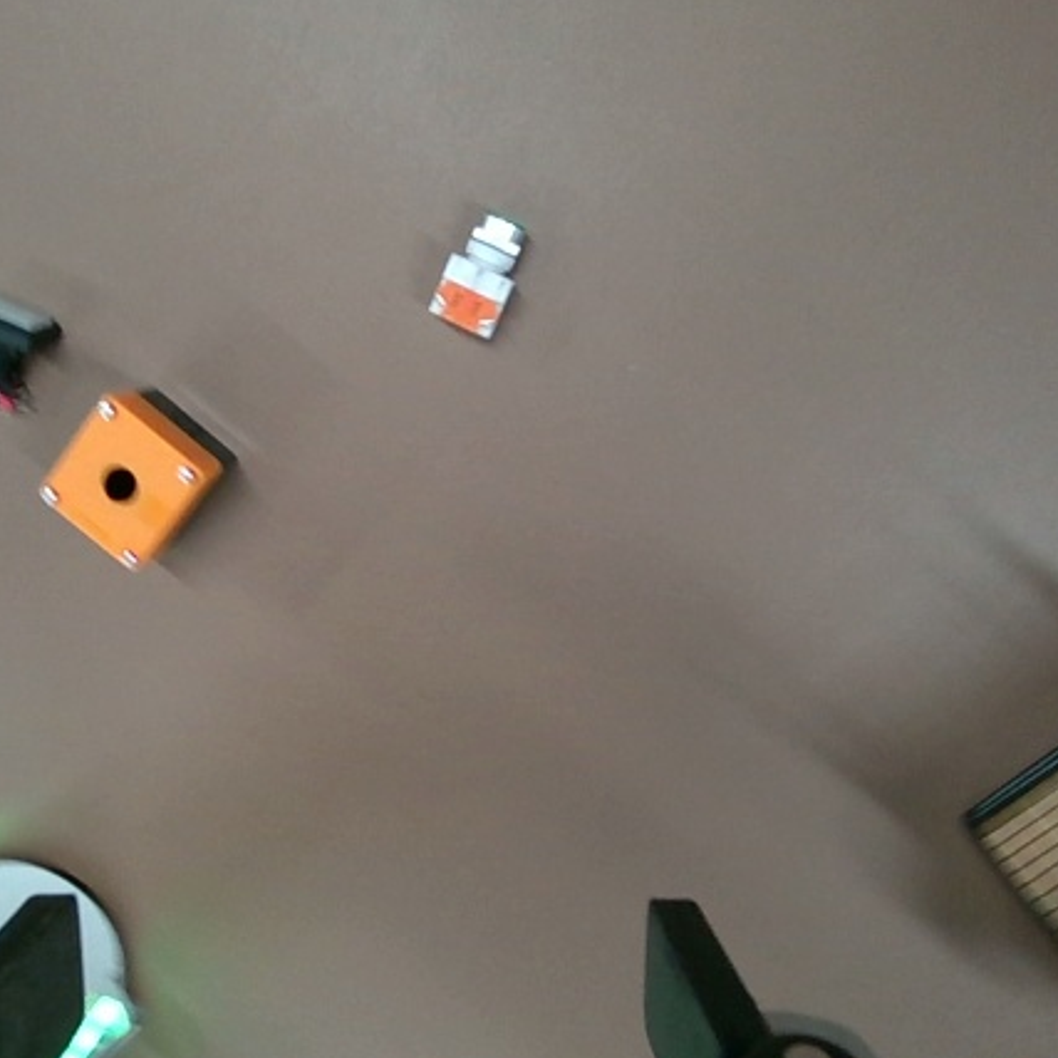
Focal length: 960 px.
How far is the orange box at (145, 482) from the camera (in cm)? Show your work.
Actual span: about 7.8 cm
Endpoints: (81, 430), (189, 517)
Apparent span = sqrt((189 - 81)^2 + (517 - 430)^2) = 139 px
Distance from the camera = focal length * actual span / apparent span = 960 * 7.8 / 139 = 53.9 cm
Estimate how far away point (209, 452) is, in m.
0.604
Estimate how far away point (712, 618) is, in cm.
59.3
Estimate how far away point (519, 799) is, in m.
0.645
